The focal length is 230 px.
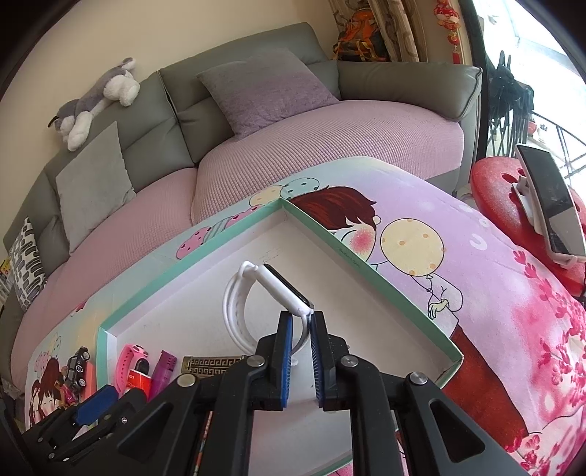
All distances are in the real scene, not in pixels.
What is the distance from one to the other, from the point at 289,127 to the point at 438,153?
0.42 meters

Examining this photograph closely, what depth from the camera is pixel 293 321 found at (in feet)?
0.39

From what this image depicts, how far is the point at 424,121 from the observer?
0.46 meters

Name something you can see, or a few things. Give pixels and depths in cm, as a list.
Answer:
- white watch (256,297): 20.0 cm

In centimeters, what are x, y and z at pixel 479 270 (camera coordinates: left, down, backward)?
(-15.2, 0.9, -14.3)

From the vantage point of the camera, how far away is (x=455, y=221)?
0.18 m

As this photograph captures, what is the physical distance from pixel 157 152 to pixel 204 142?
0.20m

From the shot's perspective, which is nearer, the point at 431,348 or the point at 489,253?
the point at 431,348

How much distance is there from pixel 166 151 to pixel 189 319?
2.650ft

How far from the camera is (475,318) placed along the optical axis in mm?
122

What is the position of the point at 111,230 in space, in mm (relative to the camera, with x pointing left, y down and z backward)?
(550, -85, -496)

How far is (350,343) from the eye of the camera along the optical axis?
14.8 centimetres

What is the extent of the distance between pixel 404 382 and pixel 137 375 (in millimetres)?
201

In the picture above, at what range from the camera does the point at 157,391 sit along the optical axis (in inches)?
5.70

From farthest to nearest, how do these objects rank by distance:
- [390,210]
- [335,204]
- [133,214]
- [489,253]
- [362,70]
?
[362,70], [133,214], [335,204], [390,210], [489,253]

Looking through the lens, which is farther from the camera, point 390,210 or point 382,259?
point 390,210

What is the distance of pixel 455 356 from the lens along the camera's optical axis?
0.10 meters

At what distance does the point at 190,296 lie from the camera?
22.3 cm
